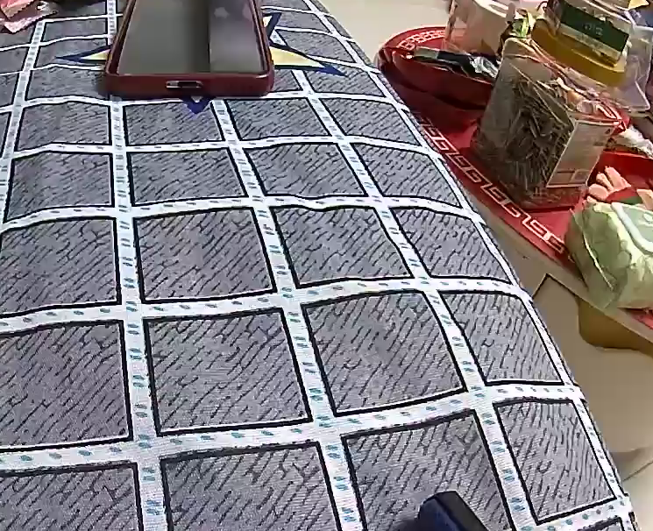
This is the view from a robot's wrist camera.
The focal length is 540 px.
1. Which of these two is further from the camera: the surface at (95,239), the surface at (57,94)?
The surface at (57,94).
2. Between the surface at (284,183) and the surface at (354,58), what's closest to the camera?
The surface at (284,183).
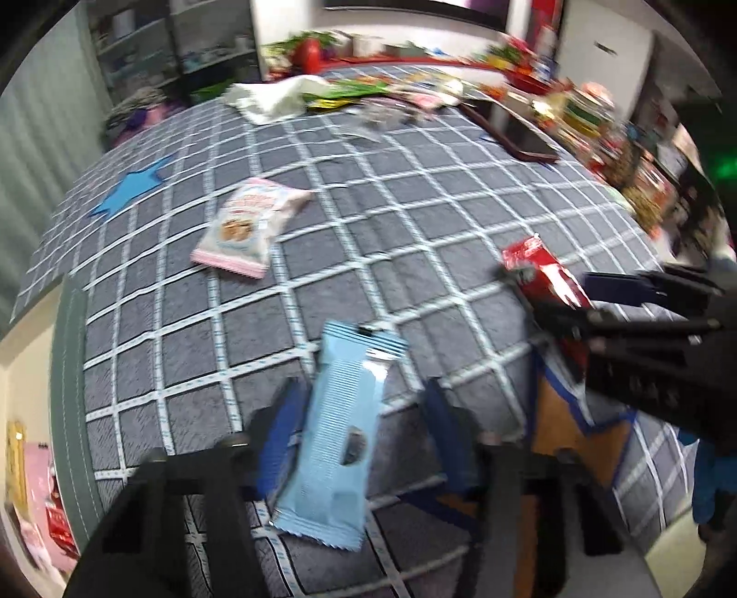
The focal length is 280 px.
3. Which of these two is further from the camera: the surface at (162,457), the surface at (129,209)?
The surface at (129,209).
